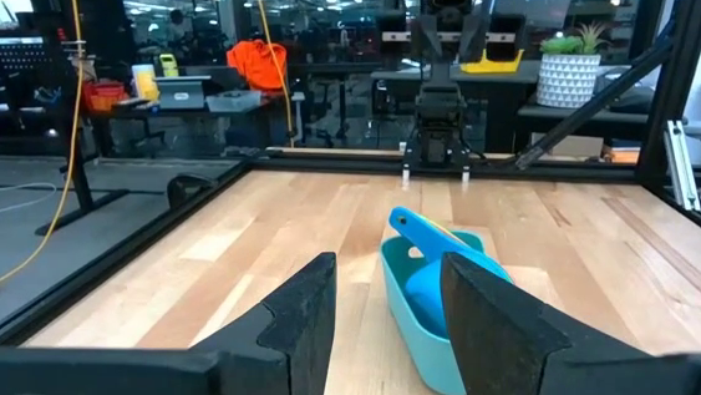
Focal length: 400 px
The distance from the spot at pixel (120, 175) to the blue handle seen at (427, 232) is 403.3 centimetres.
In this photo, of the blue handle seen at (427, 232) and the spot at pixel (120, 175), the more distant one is the spot at pixel (120, 175).
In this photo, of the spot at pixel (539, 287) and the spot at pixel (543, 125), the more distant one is the spot at pixel (543, 125).
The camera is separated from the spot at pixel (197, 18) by 358.9 centimetres.
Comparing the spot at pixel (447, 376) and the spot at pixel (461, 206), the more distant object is the spot at pixel (461, 206).
